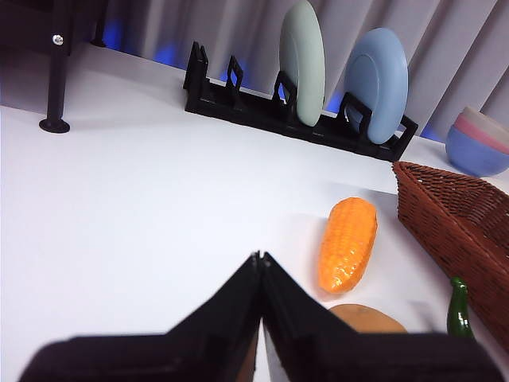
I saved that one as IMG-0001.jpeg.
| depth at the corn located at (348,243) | 30.6 cm. |
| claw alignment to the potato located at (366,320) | 6.3 cm to the right; 7.4 cm down. |
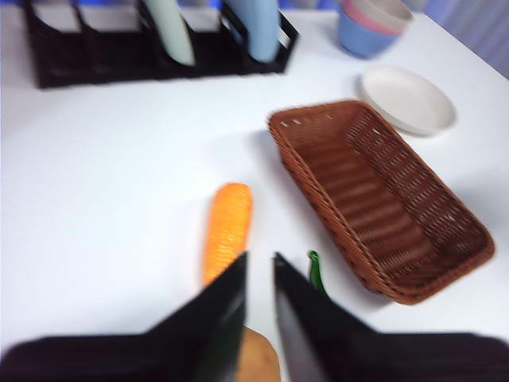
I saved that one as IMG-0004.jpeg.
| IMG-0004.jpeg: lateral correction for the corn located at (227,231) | Left. |
